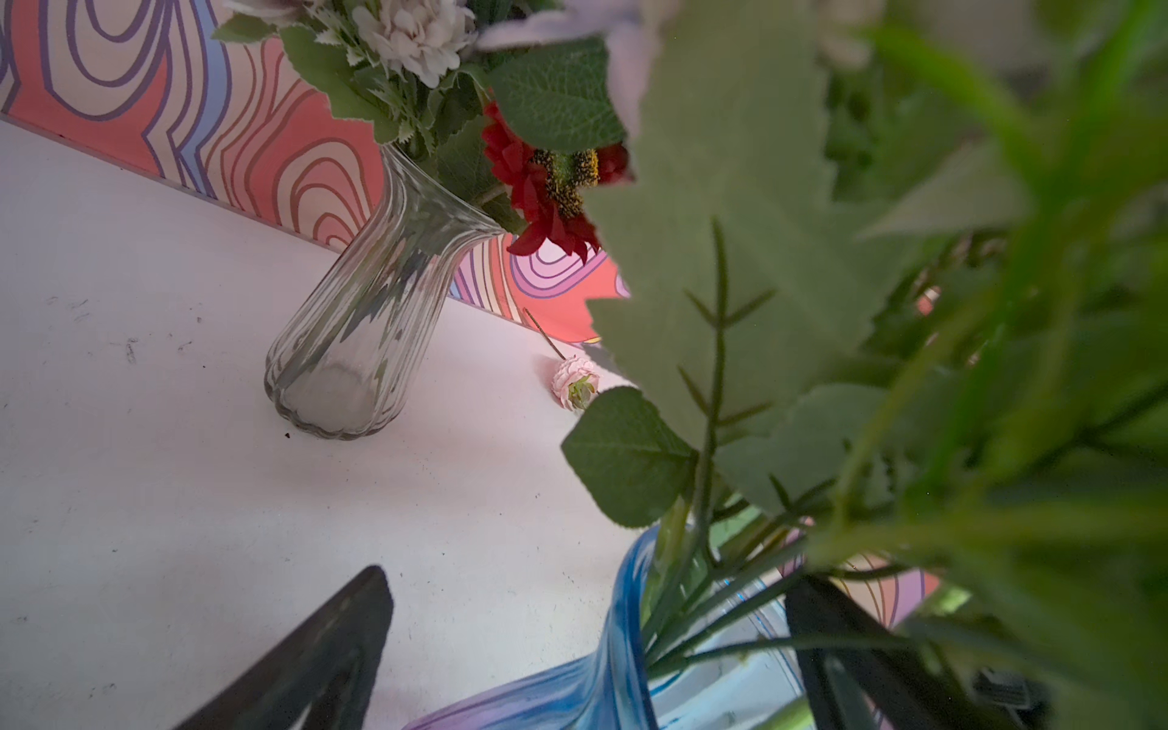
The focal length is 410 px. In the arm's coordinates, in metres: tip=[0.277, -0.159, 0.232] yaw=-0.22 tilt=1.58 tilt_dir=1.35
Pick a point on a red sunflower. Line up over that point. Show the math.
Red sunflower: pixel (551, 184)
Spot straight below the gripper: (586, 590)
Gap right in the image ≈ -0.057 m
Gap up in the image ≈ 0.145 m
Image right, in the arm's axes = (cos(yaw), sin(yaw)) = (cos(-0.22), sin(-0.22)) = (0.976, -0.218)
Image up, in the arm's axes = (-sin(yaw), cos(yaw)) = (0.218, 0.976)
Move = gap right × image right + gap up × image up = -0.057 × (0.976, -0.218) + 0.145 × (0.218, 0.976) = (-0.024, 0.154) m
Target = tip + move = (0.277, -0.159) + (-0.024, 0.154) = (0.253, -0.005) m
Length of the move = √((-0.024)² + 0.154²) = 0.156 m
Lined up to begin with (within 0.02 m)? 0.156 ≥ 0.02, so no
